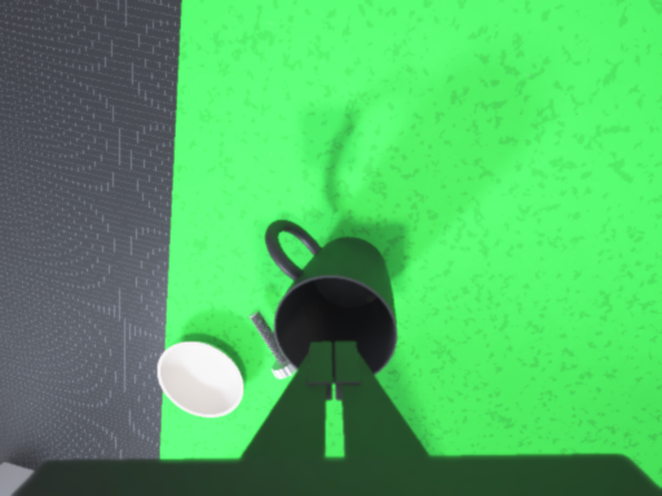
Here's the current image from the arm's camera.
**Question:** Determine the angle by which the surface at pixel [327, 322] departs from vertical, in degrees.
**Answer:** 5°

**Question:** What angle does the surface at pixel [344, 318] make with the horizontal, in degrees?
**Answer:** 84°

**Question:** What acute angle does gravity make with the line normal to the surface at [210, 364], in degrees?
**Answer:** 0°

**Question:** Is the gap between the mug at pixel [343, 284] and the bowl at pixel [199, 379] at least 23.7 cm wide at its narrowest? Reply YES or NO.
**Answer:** NO

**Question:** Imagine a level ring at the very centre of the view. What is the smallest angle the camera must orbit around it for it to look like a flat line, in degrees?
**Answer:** 69°

